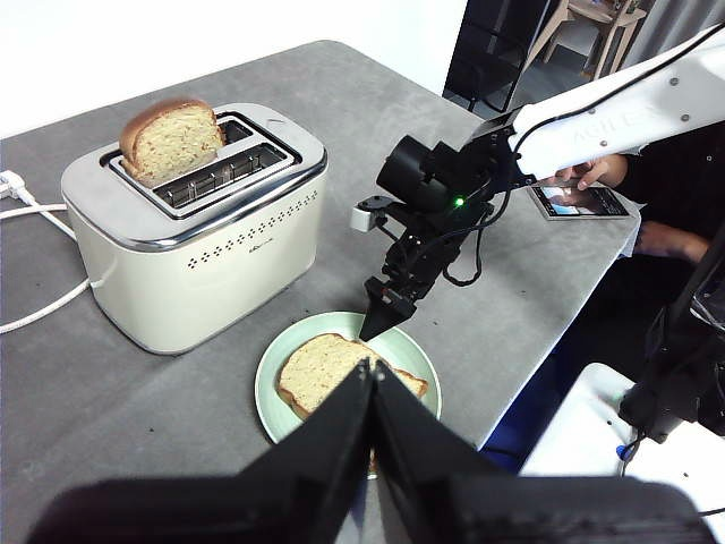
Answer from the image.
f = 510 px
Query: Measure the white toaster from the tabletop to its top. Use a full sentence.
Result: The white toaster rises 182mm from the tabletop.
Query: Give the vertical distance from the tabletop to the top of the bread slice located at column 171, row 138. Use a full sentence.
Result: Measured up from the tabletop, the highest point of the bread slice located at column 171, row 138 is at 224mm.
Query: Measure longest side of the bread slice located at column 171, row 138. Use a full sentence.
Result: The longest measurement of the bread slice located at column 171, row 138 is around 101mm.
